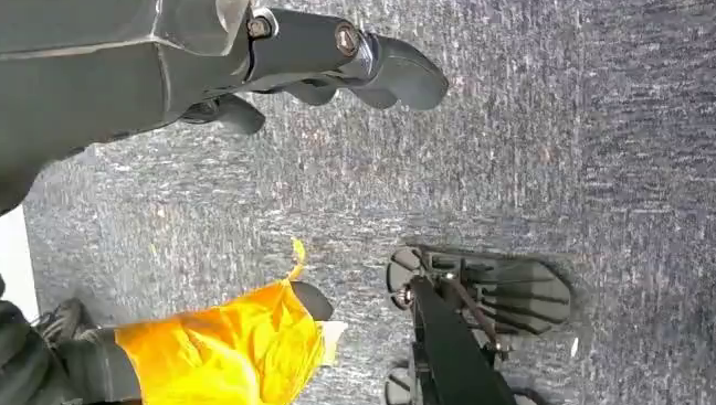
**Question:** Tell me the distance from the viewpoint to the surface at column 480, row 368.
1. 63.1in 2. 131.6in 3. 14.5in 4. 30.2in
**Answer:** 3.

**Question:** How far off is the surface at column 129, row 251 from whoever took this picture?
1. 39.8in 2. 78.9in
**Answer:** 1.

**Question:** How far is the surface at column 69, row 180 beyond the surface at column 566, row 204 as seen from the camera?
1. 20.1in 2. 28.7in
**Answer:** 1.

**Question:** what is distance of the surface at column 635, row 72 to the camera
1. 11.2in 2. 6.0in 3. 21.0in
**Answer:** 3.

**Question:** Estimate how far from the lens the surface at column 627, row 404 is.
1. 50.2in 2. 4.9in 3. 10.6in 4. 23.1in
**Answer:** 4.

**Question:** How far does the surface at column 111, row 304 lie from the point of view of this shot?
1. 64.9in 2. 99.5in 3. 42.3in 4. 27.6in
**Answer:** 3.

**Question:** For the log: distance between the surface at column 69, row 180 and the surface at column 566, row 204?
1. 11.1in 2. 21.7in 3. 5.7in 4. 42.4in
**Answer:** 4.

